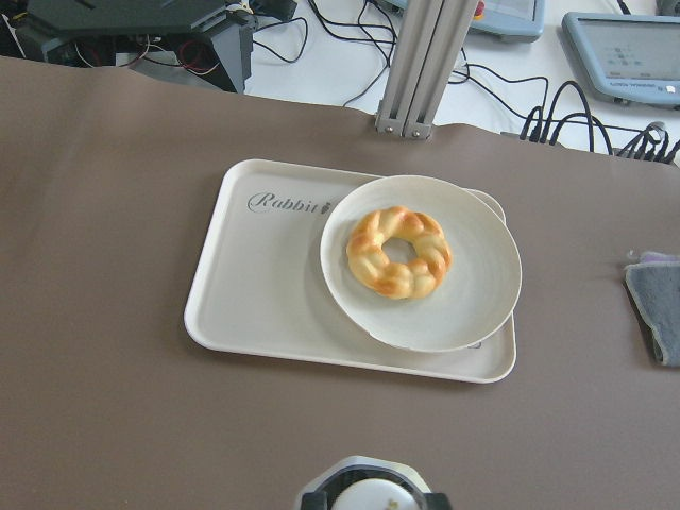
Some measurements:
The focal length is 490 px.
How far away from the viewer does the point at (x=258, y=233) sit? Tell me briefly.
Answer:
Looks like 0.484m.
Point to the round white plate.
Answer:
(x=478, y=308)
